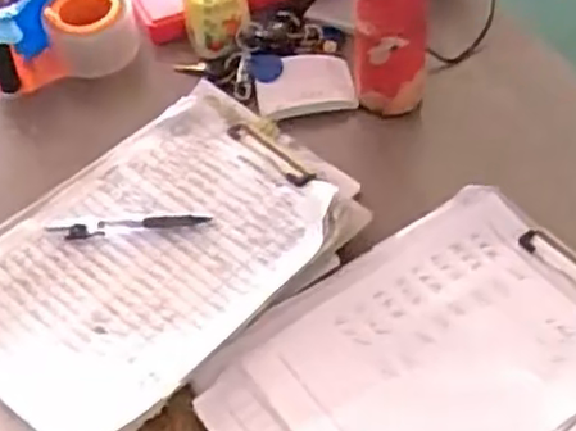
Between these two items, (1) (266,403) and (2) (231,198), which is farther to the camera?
(2) (231,198)

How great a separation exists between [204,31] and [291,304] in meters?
0.310

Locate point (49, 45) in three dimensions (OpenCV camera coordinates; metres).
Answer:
(-0.238, -0.170, 0.888)

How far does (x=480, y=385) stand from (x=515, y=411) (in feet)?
0.099

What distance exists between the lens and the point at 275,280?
69.4cm

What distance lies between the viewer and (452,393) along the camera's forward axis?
64.5cm

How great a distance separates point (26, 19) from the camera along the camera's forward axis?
34.68 inches

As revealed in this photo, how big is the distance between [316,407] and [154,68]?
41.4cm

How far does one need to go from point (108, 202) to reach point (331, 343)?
0.741 feet

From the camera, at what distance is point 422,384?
0.653 metres

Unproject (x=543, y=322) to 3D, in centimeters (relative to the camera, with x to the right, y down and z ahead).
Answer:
(19.1, 8.0, 67.7)

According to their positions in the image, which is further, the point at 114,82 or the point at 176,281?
the point at 114,82

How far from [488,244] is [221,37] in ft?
1.095

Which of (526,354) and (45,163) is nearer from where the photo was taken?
(526,354)

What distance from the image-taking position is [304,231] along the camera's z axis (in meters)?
0.707

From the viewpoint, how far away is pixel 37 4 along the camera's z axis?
0.879 metres

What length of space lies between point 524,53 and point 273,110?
0.813ft

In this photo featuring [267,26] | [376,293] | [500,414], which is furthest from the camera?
[267,26]

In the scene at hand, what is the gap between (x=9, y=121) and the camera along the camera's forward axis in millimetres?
882

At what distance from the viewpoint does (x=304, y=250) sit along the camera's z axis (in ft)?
2.298

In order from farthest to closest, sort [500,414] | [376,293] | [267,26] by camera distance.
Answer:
[267,26] → [376,293] → [500,414]

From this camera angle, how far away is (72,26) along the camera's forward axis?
2.914ft

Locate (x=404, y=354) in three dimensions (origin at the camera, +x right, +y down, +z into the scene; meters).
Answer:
(0.086, 0.103, 0.670)
